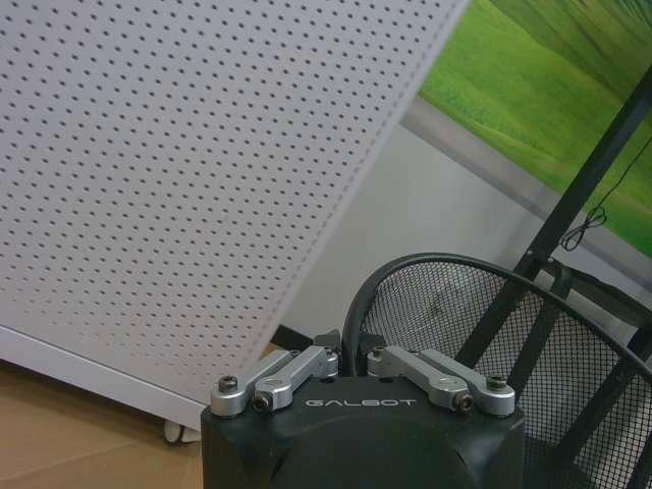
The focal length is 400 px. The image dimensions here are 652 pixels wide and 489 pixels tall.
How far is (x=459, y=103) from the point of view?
105.1 cm

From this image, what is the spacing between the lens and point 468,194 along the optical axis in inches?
43.89

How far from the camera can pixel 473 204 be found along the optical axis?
3.686ft

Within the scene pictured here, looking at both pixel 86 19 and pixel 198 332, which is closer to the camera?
pixel 86 19

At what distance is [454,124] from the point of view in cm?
106.2

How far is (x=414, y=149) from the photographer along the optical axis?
3.485 feet

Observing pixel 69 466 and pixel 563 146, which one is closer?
pixel 69 466

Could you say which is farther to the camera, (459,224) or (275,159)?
(459,224)

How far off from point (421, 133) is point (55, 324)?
0.902 meters

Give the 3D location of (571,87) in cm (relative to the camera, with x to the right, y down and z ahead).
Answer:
(66.7, -44.7, 108.6)

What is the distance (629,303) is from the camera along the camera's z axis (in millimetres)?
911

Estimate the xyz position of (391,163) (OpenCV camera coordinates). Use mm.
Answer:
(171, -230, 1062)

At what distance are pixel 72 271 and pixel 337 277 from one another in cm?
71.1

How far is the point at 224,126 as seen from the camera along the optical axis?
48.4 centimetres

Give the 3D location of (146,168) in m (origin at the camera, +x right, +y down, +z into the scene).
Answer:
(-0.218, -0.099, 0.482)

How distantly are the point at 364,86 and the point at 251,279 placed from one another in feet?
0.945

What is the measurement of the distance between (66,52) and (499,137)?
100.2 cm

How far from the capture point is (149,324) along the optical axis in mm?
530

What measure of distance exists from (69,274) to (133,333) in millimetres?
108

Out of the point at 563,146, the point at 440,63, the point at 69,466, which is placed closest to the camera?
the point at 69,466

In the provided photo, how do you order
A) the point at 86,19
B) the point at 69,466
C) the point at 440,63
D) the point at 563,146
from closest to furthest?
the point at 86,19 → the point at 69,466 → the point at 440,63 → the point at 563,146

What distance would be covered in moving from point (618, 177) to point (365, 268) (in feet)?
2.628

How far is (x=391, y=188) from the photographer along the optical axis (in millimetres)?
1078
